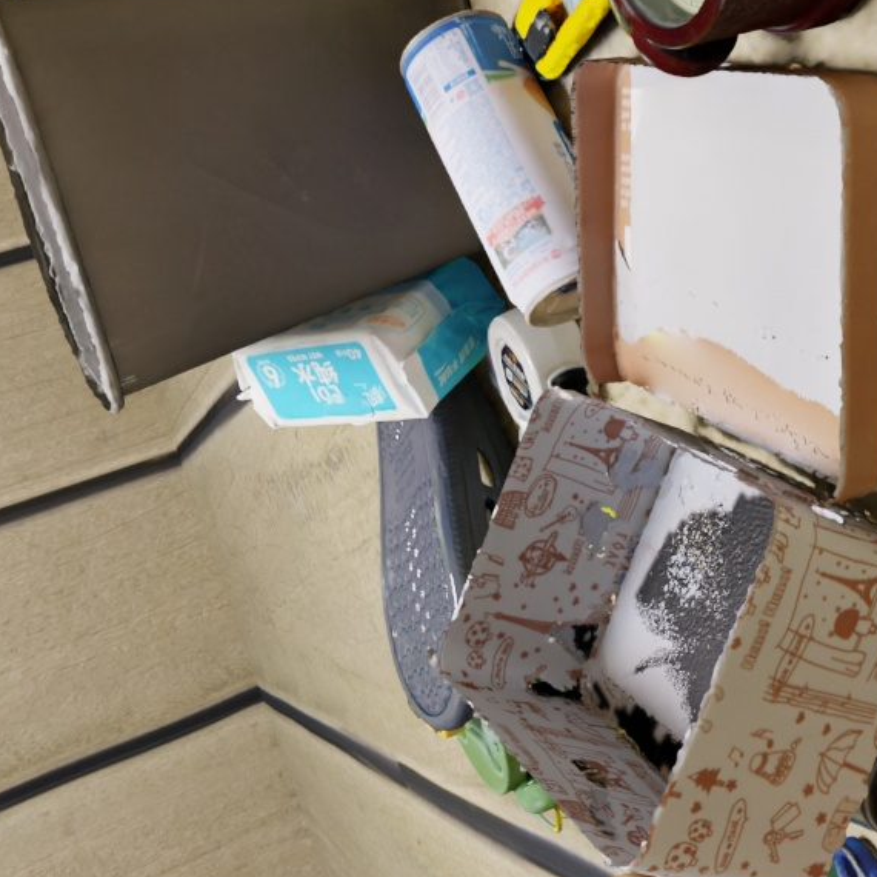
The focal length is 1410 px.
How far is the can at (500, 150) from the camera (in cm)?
61.2
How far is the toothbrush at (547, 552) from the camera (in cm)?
79.6
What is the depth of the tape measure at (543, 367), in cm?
68.7
